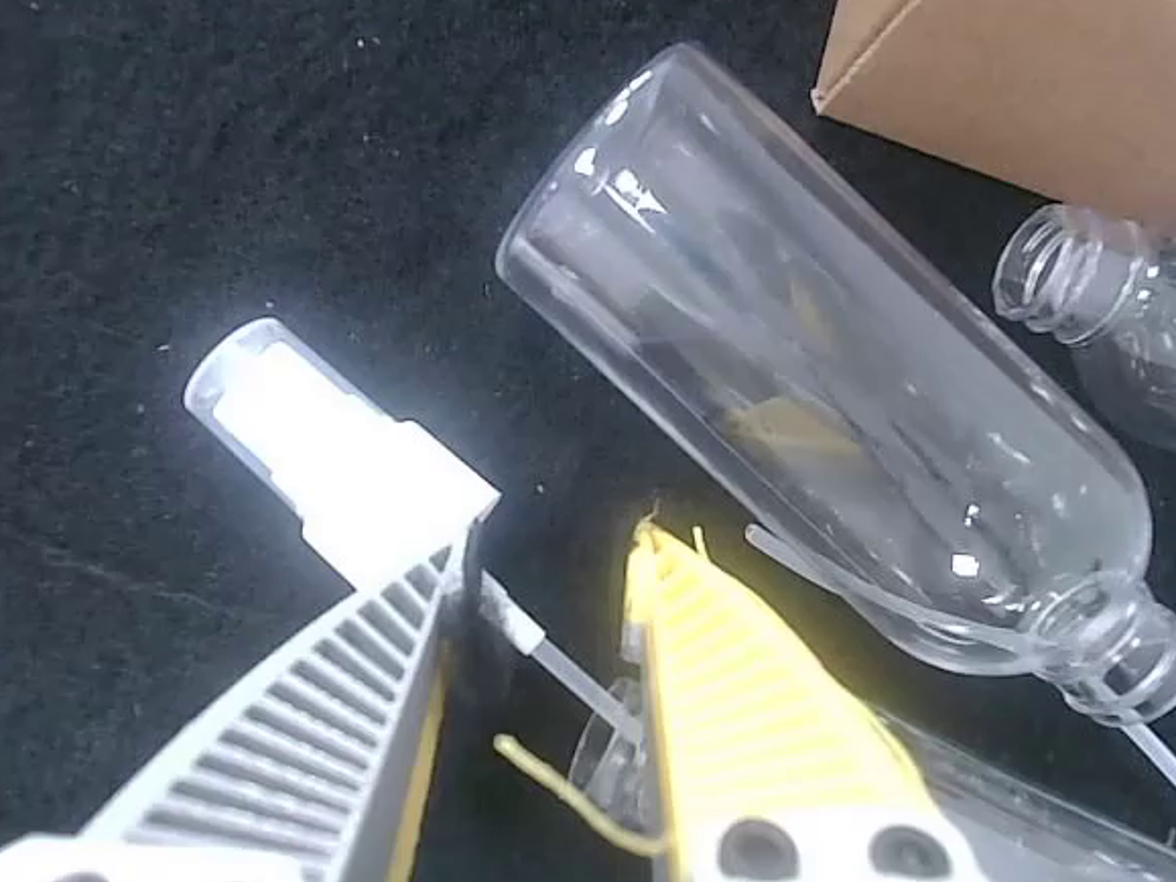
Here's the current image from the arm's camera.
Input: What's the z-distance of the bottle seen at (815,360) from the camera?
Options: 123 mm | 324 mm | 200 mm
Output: 123 mm
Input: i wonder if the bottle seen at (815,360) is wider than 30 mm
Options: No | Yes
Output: Yes
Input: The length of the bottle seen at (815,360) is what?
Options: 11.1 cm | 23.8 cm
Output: 11.1 cm
